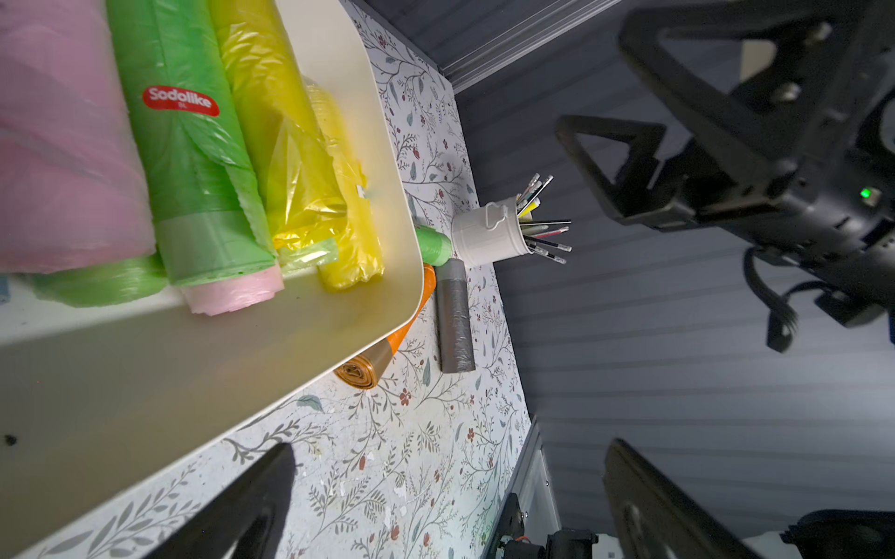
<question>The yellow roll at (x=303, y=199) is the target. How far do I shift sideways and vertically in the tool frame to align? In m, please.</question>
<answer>Move the gripper 0.077 metres left and 0.048 metres up.</answer>
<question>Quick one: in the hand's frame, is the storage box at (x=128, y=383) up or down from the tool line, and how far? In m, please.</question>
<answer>Move the gripper 0.029 metres down.</answer>
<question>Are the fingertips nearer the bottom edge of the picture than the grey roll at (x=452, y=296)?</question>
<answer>Yes.</answer>
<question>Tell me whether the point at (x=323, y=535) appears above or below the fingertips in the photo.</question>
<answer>In the photo, the point at (x=323, y=535) is below the fingertips.</answer>
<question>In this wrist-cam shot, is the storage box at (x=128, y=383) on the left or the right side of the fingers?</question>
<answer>I'm going with left.</answer>
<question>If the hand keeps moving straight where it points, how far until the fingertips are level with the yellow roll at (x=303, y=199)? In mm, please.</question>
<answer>107 millimetres forward.</answer>
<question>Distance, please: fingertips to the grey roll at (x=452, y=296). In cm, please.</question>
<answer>Distance is 32.7 centimetres.</answer>
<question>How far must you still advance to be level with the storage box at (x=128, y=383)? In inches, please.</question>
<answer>About 2.3 inches along the axis.</answer>
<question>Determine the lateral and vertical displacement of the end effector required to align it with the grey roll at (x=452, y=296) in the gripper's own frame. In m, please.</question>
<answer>To center the grey roll at (x=452, y=296) on the tool axis, the gripper moves 0.008 metres right and 0.121 metres down.</answer>
